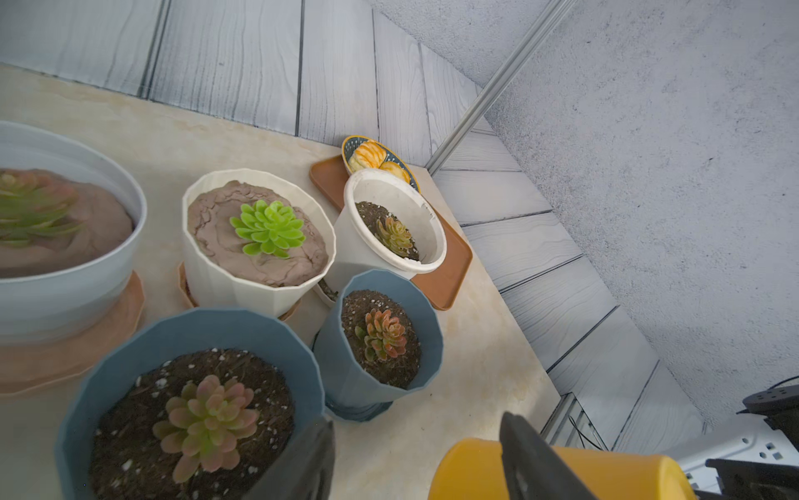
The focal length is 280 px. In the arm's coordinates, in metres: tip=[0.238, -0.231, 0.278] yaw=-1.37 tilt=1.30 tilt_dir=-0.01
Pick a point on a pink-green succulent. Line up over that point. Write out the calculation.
Pink-green succulent: pixel (205, 426)
Where the gripper would land: below the picture
Offset right in the picture ~ -0.049 m
Offset up in the picture ~ 0.030 m
Picture right, in the arm's axes = (cos(yaw), sin(yaw)) = (cos(-1.37), sin(-1.37)) = (0.199, -0.980)
Picture up, in the arm's axes = (-sin(yaw), cos(yaw)) = (0.980, 0.199)
Move = offset right * picture right + offset up * picture up = -0.049 * (0.199, -0.980) + 0.030 * (0.980, 0.199) = (0.020, 0.054) m
Goal = tip + move = (0.238, -0.231) + (0.020, 0.054) = (0.258, -0.177) m
Distance to move = sqrt(0.020**2 + 0.054**2) = 0.058 m
Lined up already (within 0.02 m)? 0.058 >= 0.02, so no
